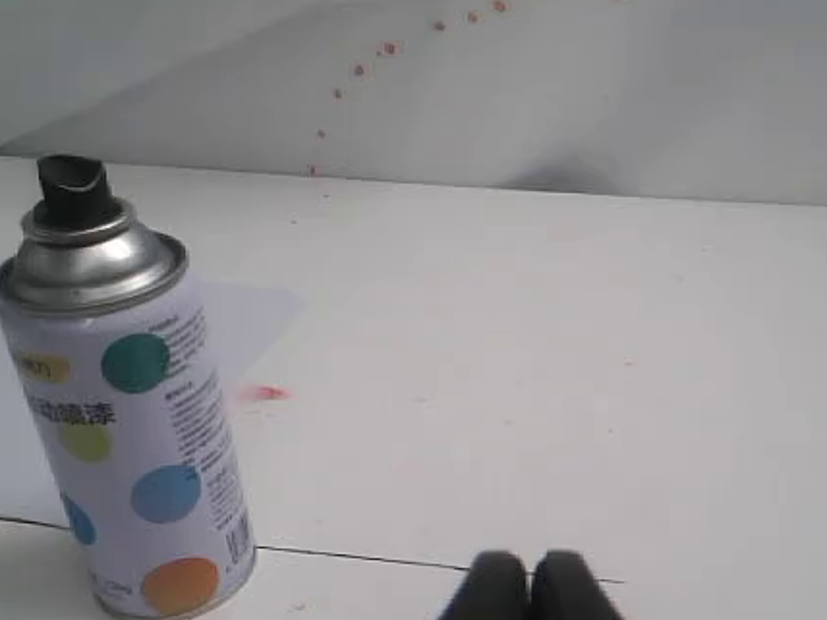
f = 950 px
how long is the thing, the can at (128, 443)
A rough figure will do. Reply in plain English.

0.17 m end to end.

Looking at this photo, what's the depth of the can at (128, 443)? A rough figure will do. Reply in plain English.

The camera is 0.31 m from the can at (128, 443).

